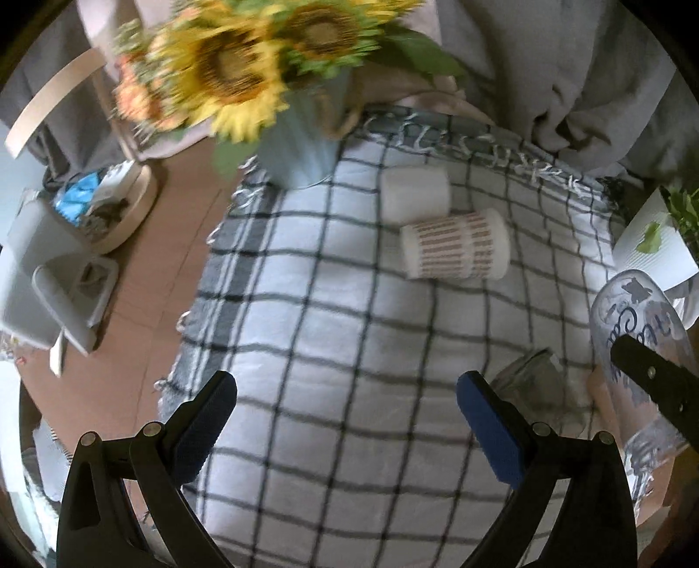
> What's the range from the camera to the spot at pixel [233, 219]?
30.6 centimeters.
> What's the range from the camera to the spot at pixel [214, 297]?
26.5 centimeters.
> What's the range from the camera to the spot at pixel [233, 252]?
28.5 centimeters.
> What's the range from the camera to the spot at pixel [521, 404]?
17.3 centimeters.
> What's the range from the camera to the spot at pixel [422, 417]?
21.7 centimeters.
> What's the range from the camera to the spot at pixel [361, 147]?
34.5 centimeters.
